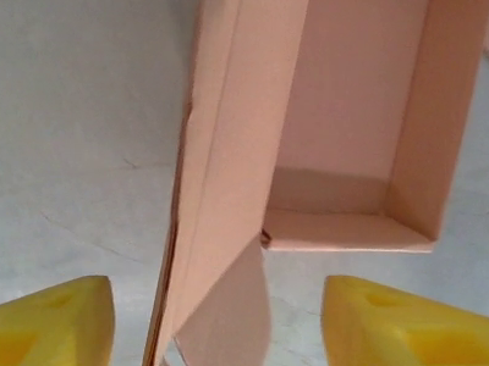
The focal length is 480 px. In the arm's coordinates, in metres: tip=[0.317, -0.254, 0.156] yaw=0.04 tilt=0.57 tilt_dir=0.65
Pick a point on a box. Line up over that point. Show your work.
Box: at (328, 155)
Going straight down, the gripper lands at: (74, 163)
Gap right in the picture ≈ 0.138 m
Gap up in the picture ≈ -0.010 m
Picture right, in the arm's axes = (cos(yaw), sin(yaw)) = (cos(0.04), sin(0.04)) = (0.999, 0.040)
Picture up, in the arm's axes = (-sin(yaw), cos(yaw)) = (-0.040, 0.999)
Move = gap right × picture right + gap up × picture up = 0.138 × (0.999, 0.040) + (-0.010) × (-0.040, 0.999) = (0.138, -0.004) m
Goal = tip + move = (0.317, -0.254) + (0.138, -0.004) = (0.455, -0.258) m
Distance to move = √(0.138² + (-0.004)²) = 0.138 m
Lined up to begin with (within 0.02 m)? 0.138 ≥ 0.02, so no
